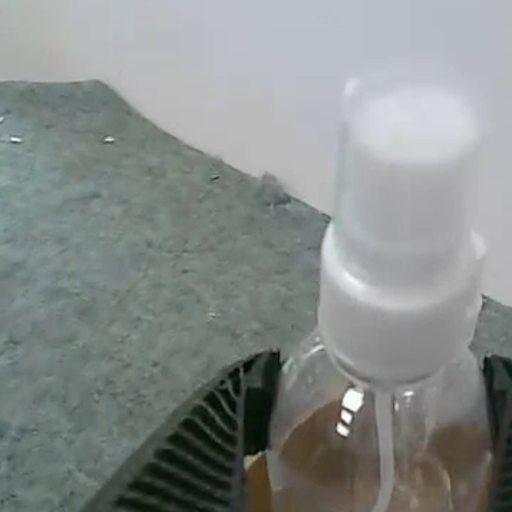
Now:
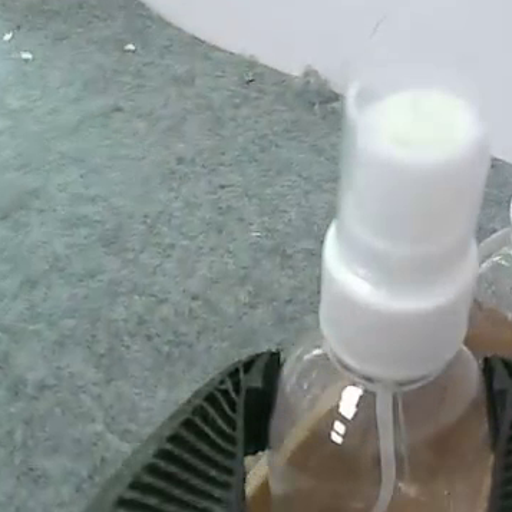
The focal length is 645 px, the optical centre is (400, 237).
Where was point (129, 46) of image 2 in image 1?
[109, 138]
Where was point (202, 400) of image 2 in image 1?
on the gripper
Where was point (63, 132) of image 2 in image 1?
[47, 212]
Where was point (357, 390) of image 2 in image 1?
moved
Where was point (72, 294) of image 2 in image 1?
[50, 355]
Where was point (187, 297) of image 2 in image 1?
[149, 364]
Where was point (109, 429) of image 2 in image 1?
[79, 468]
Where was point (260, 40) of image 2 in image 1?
[227, 145]
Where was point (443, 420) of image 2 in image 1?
moved
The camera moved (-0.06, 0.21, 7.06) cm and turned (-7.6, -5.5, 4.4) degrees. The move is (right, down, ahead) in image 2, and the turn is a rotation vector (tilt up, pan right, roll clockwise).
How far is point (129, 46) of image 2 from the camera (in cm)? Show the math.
In image 1: (109, 138)
Lens distortion: small
With the camera's turn undone = (109, 138) rotated by (7.6, 5.5, -4.4) degrees = (164, 74)
Shift in x = 164 - 129 = 35 px
Pixels from centre = 164 - 400 = -236 px
Depth = (focal length × move right - pixels from centre × move ahead) / shift = (645 × (-0.06) - (-236) × 7.06) / 35 = (-38.7 - (-1666.16)) / 35 = 1627.46 / 35 = 46.5 cm
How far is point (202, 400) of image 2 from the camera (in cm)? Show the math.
In image 1: it moves with the camera, so can't triangulate
Estimated depth ≈ 10.5 cm
